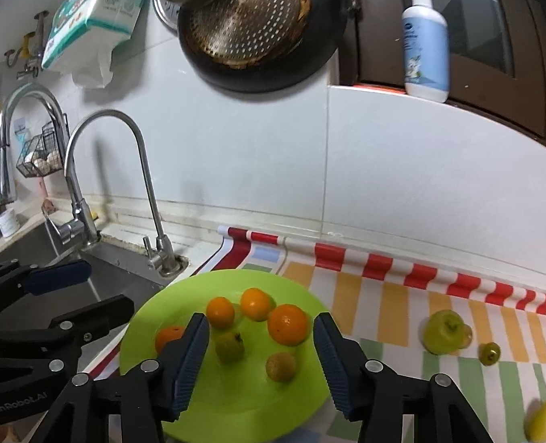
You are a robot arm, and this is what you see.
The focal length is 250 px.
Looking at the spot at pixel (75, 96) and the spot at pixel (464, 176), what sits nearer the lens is the spot at pixel (464, 176).
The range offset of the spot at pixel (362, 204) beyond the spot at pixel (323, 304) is 2.3 inches.
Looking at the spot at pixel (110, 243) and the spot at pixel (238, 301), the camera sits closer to the spot at pixel (238, 301).
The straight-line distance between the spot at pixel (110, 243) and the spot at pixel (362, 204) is 19.6 inches.
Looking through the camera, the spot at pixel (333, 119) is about 11.1 inches away.
